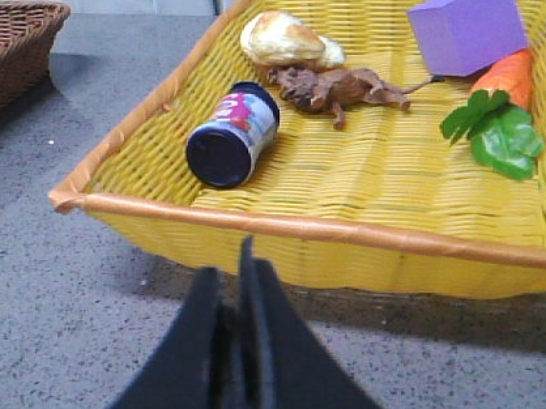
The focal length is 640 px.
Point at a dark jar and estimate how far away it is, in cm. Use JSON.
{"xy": [233, 135], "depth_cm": 41.8}
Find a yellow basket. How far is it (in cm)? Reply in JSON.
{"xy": [358, 231], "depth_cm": 28.8}
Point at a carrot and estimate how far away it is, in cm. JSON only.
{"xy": [494, 88], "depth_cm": 44.7}
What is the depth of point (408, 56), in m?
0.605
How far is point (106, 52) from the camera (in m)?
0.726
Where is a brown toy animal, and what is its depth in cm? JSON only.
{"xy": [340, 88], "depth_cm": 51.4}
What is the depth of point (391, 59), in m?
0.604
